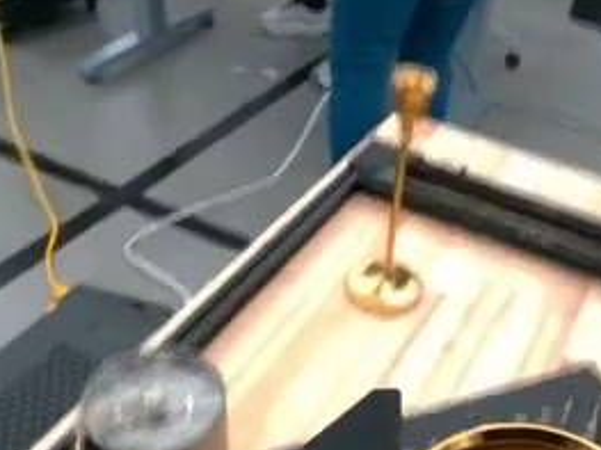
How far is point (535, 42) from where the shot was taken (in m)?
3.372

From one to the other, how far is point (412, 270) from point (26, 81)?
246.2cm

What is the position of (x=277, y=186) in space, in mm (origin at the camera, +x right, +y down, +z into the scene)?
(-59, -116, 2378)

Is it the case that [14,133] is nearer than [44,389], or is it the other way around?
[44,389]

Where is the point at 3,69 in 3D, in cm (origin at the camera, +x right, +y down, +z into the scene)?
(-101.0, -52.9, 287.4)

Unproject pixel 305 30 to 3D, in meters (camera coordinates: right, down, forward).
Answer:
(0.038, -0.816, 3.285)

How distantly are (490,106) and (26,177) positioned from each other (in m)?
1.613

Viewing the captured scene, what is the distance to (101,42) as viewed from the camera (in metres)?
3.139

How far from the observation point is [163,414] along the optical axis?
16.27 inches

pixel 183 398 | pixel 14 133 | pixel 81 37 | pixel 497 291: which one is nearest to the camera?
pixel 183 398

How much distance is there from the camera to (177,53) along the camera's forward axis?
10.161ft

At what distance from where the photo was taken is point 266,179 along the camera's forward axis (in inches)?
94.84

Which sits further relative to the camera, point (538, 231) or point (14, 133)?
point (14, 133)

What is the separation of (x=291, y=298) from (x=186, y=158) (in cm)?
190.3

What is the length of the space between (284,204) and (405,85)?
1774 mm

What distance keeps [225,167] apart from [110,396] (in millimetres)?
2044

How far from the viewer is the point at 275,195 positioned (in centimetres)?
234.1

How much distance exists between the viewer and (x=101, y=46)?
3.101 metres

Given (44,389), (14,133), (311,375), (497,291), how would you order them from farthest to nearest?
(14,133)
(44,389)
(497,291)
(311,375)

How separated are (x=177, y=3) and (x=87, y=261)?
68.80 inches

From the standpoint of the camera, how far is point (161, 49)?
3130mm

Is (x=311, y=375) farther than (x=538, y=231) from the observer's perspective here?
No

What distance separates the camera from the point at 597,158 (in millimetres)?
2553
